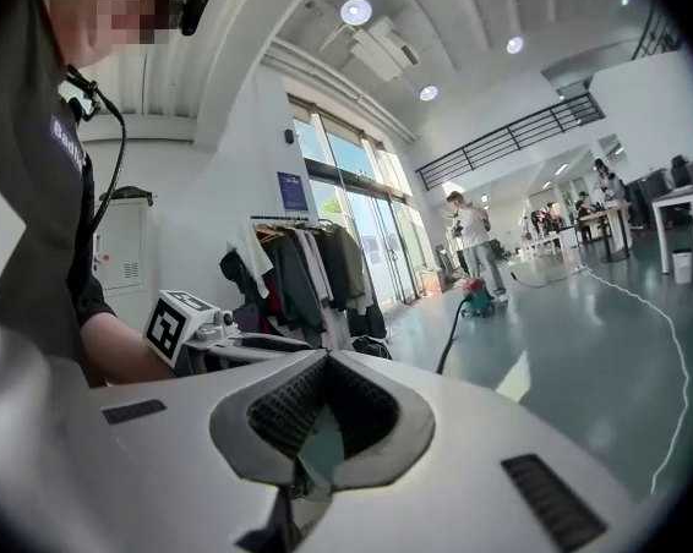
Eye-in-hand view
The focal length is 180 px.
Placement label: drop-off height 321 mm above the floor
> I want to know how far the vacuum cleaner located at [478, 300] is from the camera. Round it. Spell it out.
Two hundred thirteen centimetres
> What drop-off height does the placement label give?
321 mm
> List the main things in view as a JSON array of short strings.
["gripper", "clothes rack", "clothes", "people", "tables", "white cable", "glass doors", "metal cabinet", "black railing", "ceiling lights", "cube with black and white marker"]
> Is the surface at [348, 193] more than 400 centimetres from where the picture was taken?
Nope
> nearer the camera? the surface at [279, 152] or the surface at [207, 295]
The surface at [207, 295]
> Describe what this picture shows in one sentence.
A wide-angle view over a gripper shows a bright, high-ceilinged room with a rack of clothes by tall glass doors, a person standing on the shiny floor, and more people around tables in the background.
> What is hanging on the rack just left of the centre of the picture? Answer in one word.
Clothes
